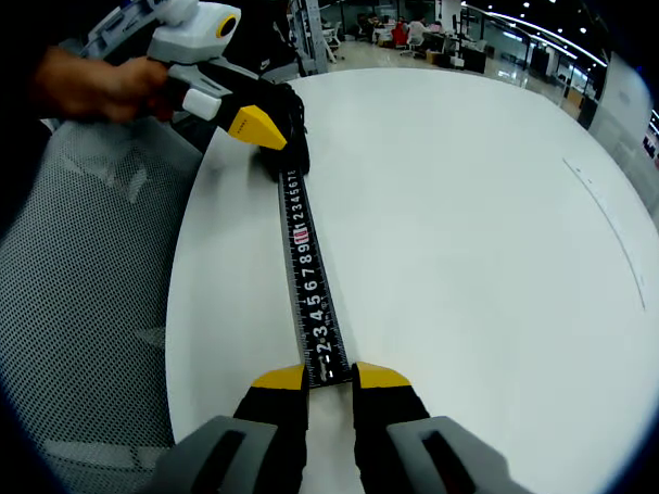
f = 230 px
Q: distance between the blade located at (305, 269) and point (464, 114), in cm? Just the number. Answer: 35.5
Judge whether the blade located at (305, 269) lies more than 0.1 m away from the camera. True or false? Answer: true
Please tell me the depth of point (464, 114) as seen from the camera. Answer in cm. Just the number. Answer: 28.2
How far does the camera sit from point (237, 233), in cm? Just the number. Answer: 19.3
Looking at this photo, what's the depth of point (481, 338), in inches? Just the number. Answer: 4.7
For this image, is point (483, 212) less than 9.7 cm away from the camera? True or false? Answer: false
